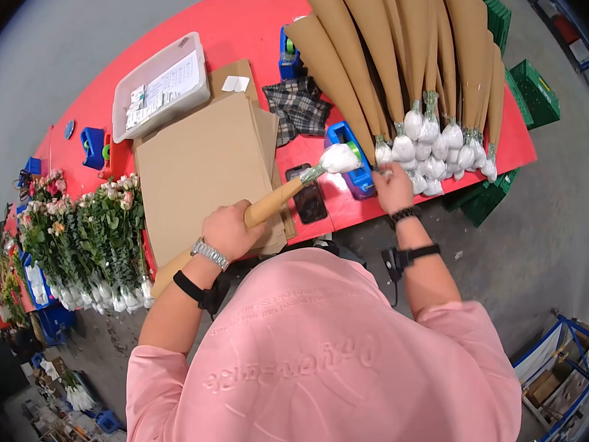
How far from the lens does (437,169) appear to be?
1.696 ft

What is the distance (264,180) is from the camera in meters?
0.573

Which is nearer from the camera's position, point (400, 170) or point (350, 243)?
point (400, 170)

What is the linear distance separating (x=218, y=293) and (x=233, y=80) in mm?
650

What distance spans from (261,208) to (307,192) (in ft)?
0.878

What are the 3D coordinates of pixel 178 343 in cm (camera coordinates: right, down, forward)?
(-19.1, 19.9, 30.7)

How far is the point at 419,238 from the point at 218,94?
2.345ft

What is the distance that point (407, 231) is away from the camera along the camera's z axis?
39.5cm

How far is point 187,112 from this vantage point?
0.660 m

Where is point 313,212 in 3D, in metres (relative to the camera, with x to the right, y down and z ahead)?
(0.053, -0.024, 0.656)

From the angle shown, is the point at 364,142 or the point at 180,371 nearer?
the point at 180,371

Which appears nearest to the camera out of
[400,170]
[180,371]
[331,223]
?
[180,371]

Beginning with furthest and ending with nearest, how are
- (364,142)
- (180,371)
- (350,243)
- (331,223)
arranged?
(350,243)
(331,223)
(364,142)
(180,371)

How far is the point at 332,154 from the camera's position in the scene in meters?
0.388

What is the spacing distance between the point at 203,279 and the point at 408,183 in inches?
16.53

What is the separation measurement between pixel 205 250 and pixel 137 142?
0.693m

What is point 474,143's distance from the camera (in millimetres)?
487

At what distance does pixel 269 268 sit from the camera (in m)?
0.402

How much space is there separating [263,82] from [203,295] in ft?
2.173

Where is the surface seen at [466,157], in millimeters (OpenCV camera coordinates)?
(453, -175, 473)

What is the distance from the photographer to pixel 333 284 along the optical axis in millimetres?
324

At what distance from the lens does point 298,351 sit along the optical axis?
0.746ft
